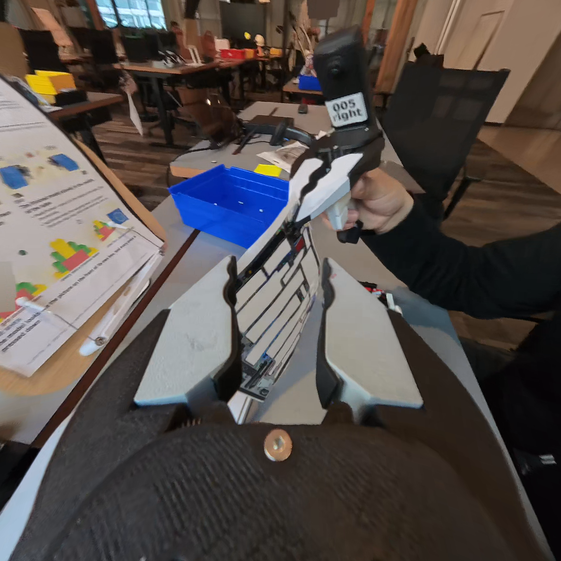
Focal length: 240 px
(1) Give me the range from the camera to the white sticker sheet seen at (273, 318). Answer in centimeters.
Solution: That's 18.8 centimeters.
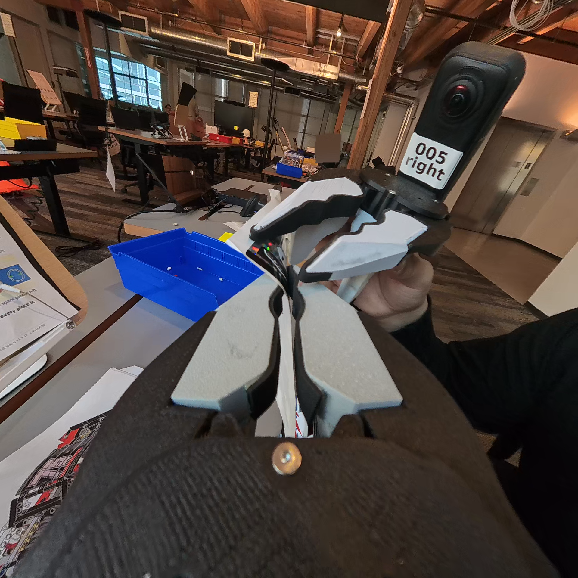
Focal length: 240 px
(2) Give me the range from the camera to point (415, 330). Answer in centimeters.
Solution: That's 28.6 centimeters.
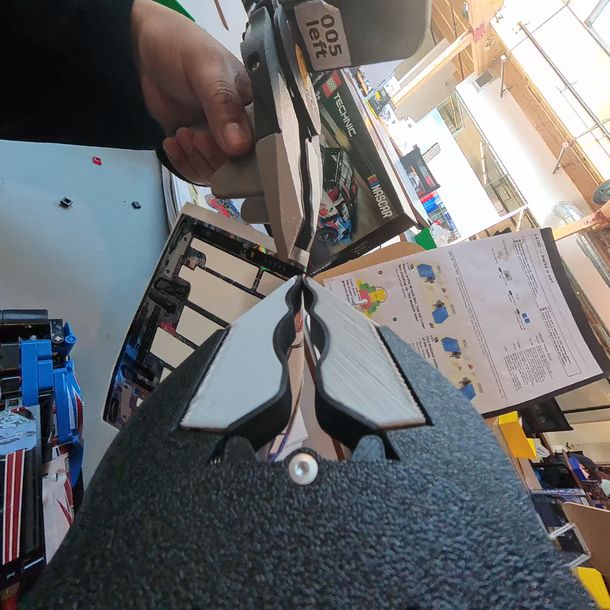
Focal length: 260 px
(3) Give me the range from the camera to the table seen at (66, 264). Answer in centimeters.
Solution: That's 26.9 centimeters.
